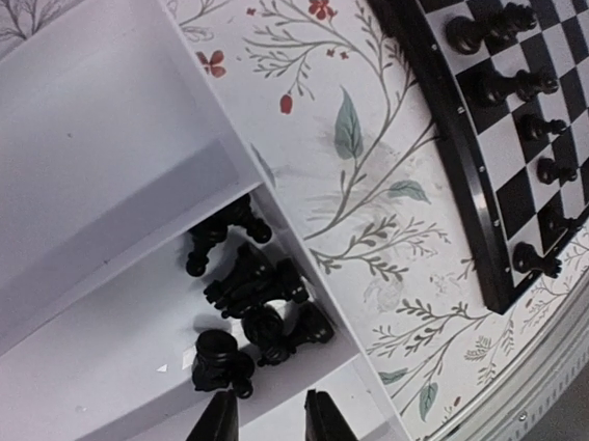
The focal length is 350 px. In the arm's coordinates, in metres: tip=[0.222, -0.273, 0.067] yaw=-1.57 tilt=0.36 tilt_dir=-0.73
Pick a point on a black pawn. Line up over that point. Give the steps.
Black pawn: pixel (527, 259)
Going straight down, the gripper lands at: (241, 326)
Error right in the image ≈ 0.157 m
Error up in the image ≈ 0.019 m
Image right, in the arm's axes = (cos(yaw), sin(yaw)) = (cos(-1.57), sin(-1.57)) = (0.001, -1.000)
Image up, in the arm's axes = (-sin(yaw), cos(yaw)) = (1.000, 0.001)
Move = error right × image right + error up × image up = 0.157 × (0.001, -1.000) + 0.019 × (1.000, 0.001) = (0.019, -0.157) m
New position = tip + move = (0.222, -0.273) + (0.019, -0.157) = (0.241, -0.430) m
Length of the move = √(0.019² + (-0.157)²) = 0.158 m
Lined up already (within 0.02 m)? 0.158 ≥ 0.02, so no
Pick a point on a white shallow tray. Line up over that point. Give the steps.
White shallow tray: pixel (102, 147)
Going straight down, the gripper lands at: (241, 326)
Error right in the image ≈ -0.053 m
Error up in the image ≈ 0.076 m
Image right, in the arm's axes = (cos(yaw), sin(yaw)) = (cos(-1.57), sin(-1.57)) = (0.001, -1.000)
Image up, in the arm's axes = (-sin(yaw), cos(yaw)) = (1.000, 0.001)
Move = error right × image right + error up × image up = -0.053 × (0.001, -1.000) + 0.076 × (1.000, 0.001) = (0.076, 0.053) m
New position = tip + move = (0.222, -0.273) + (0.076, 0.053) = (0.298, -0.220) m
Length of the move = √(0.076² + 0.053²) = 0.093 m
Lined up already (within 0.02 m)? 0.093 ≥ 0.02, so no
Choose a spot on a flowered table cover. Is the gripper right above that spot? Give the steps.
Flowered table cover: pixel (319, 88)
Going straight down, the gripper lands at: (241, 326)
Error right in the image ≈ 0.037 m
Error up in the image ≈ 0.100 m
Image right, in the arm's axes = (cos(yaw), sin(yaw)) = (cos(-1.57), sin(-1.57)) = (0.001, -1.000)
Image up, in the arm's axes = (-sin(yaw), cos(yaw)) = (1.000, 0.001)
Move = error right × image right + error up × image up = 0.037 × (0.001, -1.000) + 0.100 × (1.000, 0.001) = (0.100, -0.037) m
New position = tip + move = (0.222, -0.273) + (0.100, -0.037) = (0.322, -0.310) m
Length of the move = √(0.100² + (-0.037)²) = 0.107 m
Lined up (within 0.02 m)? 0.107 ≥ 0.02, so no
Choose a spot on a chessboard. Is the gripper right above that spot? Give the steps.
Chessboard: pixel (506, 55)
Going straight down, the gripper lands at: (241, 326)
Error right in the image ≈ 0.141 m
Error up in the image ≈ 0.131 m
Image right, in the arm's axes = (cos(yaw), sin(yaw)) = (cos(-1.57), sin(-1.57)) = (0.001, -1.000)
Image up, in the arm's axes = (-sin(yaw), cos(yaw)) = (1.000, 0.001)
Move = error right × image right + error up × image up = 0.141 × (0.001, -1.000) + 0.131 × (1.000, 0.001) = (0.131, -0.141) m
New position = tip + move = (0.222, -0.273) + (0.131, -0.141) = (0.353, -0.414) m
Length of the move = √(0.131² + (-0.141)²) = 0.192 m
Lined up (within 0.02 m)? 0.192 ≥ 0.02, so no
